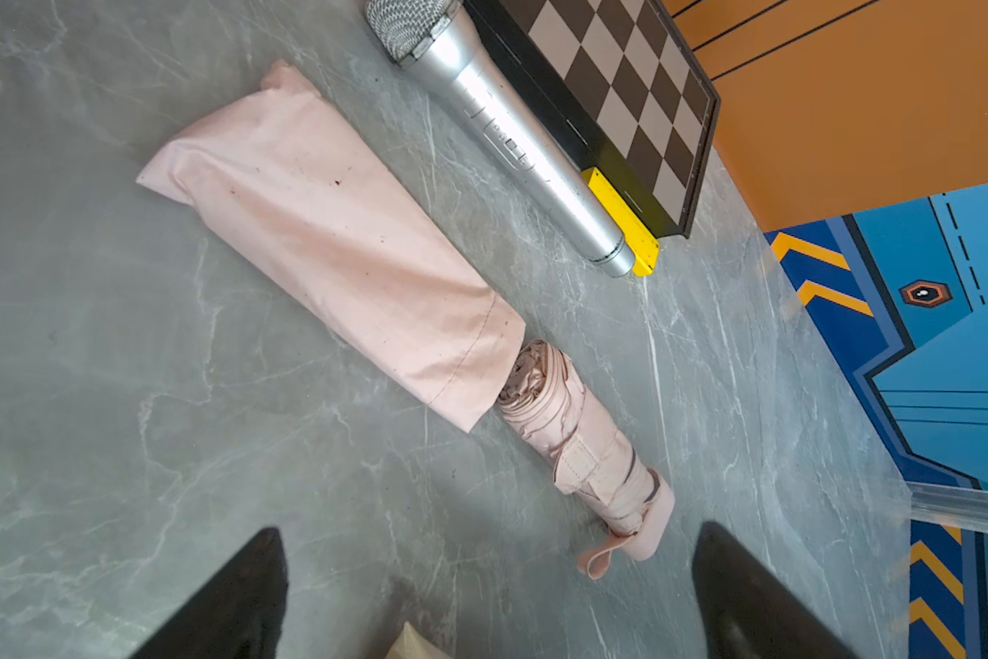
[request] Project the fingertip-to-fabric at column 285, row 183 vector onto the approach axis: how long is it? A rough figure will do.
[reply] about 144 millimetres
[request] tcp to the silver microphone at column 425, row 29 along the approach axis, how far
A rough figure will do.
[reply] about 213 millimetres
[request] Where do I need to move, side to side and up and down, to be pointing at the fabric at column 285, row 183? A rough figure will do.
[reply] left by 91 millimetres, up by 26 millimetres
[request] How far must the end effector travel sideways and vertically to aim directly at the silver microphone? A rough figure will do.
[reply] left by 35 millimetres, up by 81 millimetres
[request] which way to nudge the arm for the yellow block at column 641, row 240, left or right
[reply] right
